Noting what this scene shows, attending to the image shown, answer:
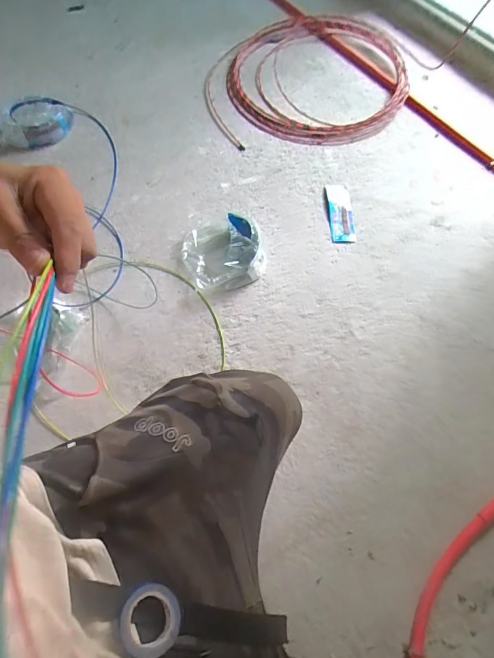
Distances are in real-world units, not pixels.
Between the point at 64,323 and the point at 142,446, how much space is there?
0.488 metres

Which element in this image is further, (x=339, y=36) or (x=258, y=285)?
(x=339, y=36)

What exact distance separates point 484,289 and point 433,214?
0.246 m

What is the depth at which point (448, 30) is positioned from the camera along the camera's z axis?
1399mm

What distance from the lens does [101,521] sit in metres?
0.452

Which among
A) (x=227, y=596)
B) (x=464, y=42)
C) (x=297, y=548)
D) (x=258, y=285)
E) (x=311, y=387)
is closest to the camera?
(x=227, y=596)

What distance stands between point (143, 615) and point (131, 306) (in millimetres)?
616

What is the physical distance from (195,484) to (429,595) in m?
0.489

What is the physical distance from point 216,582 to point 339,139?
1.141m

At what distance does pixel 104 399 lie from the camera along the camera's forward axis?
824 millimetres

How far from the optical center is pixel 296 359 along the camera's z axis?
86.4cm

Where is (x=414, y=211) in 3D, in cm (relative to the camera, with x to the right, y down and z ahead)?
(45.1, -31.9, 106.9)

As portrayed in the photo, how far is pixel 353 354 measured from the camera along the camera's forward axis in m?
0.880

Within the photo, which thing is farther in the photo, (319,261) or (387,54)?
(387,54)

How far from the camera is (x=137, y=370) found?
0.857 meters

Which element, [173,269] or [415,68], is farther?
[415,68]

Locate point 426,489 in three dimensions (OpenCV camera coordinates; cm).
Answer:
(34.4, 30.9, 75.9)

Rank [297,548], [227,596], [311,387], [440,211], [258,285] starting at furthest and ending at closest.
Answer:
[440,211], [258,285], [311,387], [297,548], [227,596]

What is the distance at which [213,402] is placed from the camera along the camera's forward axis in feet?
1.683

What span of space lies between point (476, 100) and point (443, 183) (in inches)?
16.05

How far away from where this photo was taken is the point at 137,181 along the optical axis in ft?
3.457

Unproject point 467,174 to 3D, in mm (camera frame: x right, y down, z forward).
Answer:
(616, -433, 1107)

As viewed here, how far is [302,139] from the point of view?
3.752ft
